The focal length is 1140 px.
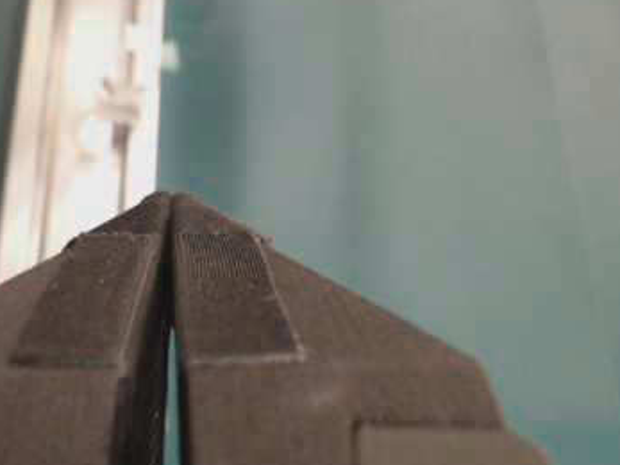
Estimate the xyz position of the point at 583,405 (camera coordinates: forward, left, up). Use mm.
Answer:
(475, -109, -69)

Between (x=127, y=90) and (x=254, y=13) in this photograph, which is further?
(x=254, y=13)

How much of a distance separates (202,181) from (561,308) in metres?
0.162

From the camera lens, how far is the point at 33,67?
493 mm

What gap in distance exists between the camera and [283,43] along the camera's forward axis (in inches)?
21.61

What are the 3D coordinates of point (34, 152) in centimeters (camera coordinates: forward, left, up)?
(47.2, 11.6, 3.3)

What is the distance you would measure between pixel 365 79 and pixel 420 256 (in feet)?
0.322

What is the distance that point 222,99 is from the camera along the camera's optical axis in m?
0.524

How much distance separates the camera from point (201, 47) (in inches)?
21.19

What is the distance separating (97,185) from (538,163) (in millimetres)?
206

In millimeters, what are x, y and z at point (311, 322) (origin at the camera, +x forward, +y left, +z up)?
(101, 0, -8)

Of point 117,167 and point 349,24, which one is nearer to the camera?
point 117,167

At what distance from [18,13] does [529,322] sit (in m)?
0.273

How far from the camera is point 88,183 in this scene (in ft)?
1.542

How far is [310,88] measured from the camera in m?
0.537

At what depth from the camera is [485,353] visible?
47.9 cm

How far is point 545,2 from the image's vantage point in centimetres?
59.7

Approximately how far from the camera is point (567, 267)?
0.510 meters

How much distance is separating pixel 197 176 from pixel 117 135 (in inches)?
1.64

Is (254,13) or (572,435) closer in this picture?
(572,435)

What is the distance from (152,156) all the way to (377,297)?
0.369 feet
